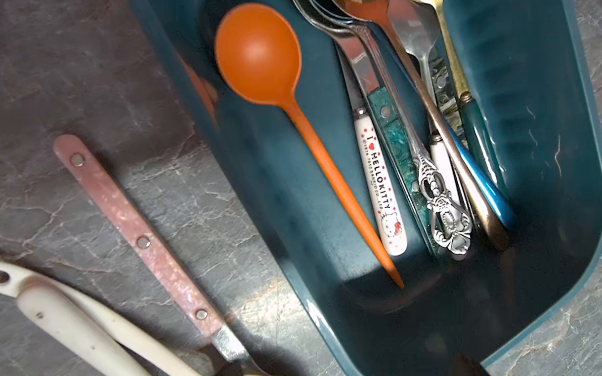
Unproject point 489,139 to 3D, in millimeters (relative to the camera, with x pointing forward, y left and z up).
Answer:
(190, -116, 28)

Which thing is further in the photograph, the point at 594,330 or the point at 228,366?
the point at 594,330

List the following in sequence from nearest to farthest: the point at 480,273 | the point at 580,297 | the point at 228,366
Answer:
the point at 228,366
the point at 480,273
the point at 580,297

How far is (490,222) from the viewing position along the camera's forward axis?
19.7 centimetres

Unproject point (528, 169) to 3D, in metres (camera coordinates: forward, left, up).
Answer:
(0.190, -0.143, 0.011)

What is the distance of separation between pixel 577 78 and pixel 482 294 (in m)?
0.119

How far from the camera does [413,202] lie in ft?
0.634

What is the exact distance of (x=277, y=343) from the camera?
209 millimetres

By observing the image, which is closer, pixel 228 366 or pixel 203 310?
pixel 228 366

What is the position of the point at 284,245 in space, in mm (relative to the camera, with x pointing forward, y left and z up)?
(131, 5, -21)

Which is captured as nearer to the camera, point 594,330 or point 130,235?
point 130,235

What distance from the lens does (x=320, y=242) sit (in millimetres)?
197

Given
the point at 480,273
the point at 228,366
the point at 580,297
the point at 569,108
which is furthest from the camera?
the point at 580,297

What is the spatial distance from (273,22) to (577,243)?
0.641 ft

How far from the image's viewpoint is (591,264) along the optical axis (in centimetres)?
15.7

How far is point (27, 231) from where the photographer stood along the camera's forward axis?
18.1cm

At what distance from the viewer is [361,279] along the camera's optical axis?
206mm

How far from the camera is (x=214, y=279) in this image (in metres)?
0.197

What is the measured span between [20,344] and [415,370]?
0.199 meters

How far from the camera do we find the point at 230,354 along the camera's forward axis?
19.3 cm

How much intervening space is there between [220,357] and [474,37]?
23.0cm

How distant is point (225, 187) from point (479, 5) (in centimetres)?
16.9

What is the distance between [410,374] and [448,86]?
0.488 ft
